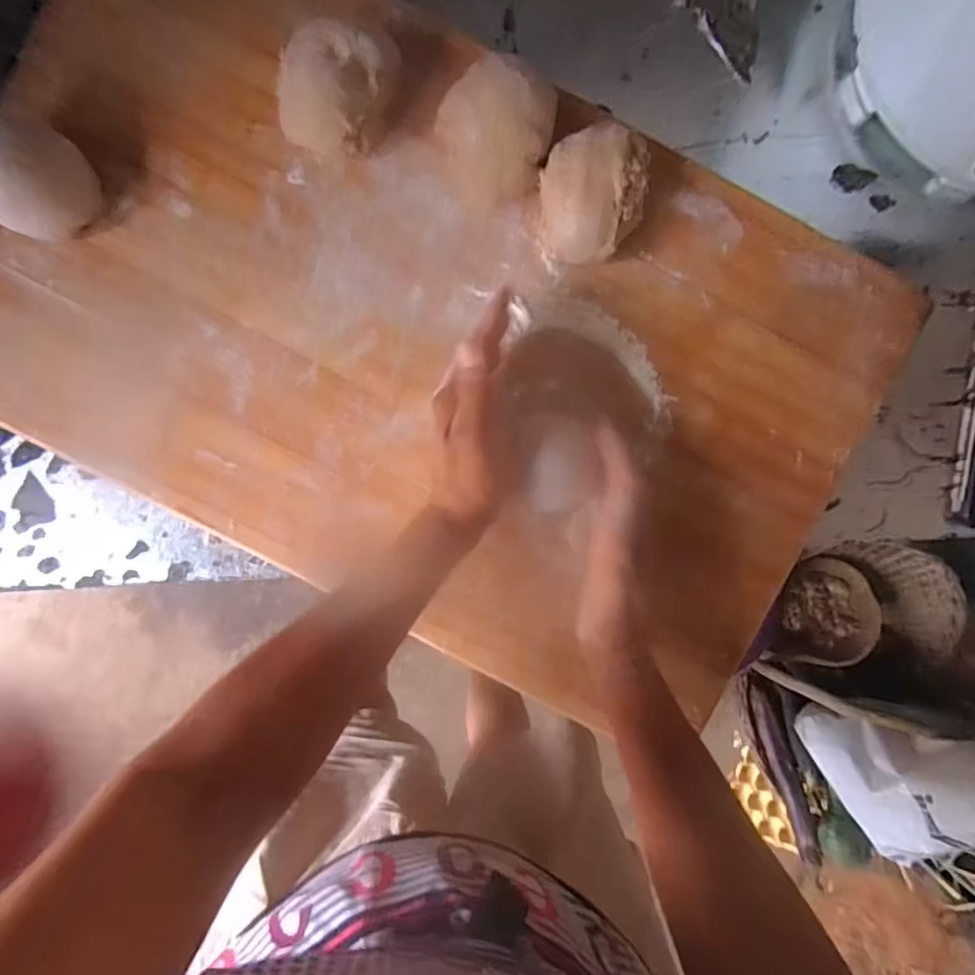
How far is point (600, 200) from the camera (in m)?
0.351
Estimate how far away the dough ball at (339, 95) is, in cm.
36.8
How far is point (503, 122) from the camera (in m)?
0.347
